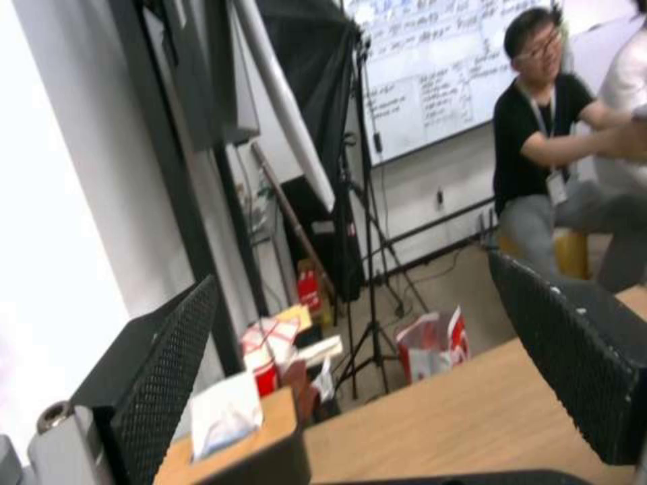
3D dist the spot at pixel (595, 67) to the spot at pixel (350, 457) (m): 3.02
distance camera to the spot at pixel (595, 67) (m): 2.42
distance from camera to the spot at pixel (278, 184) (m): 2.49
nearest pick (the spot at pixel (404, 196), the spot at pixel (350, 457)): spot at pixel (350, 457)
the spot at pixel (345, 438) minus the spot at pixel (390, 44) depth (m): -1.66
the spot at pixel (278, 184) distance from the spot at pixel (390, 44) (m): 1.08
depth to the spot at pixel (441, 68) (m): 2.29
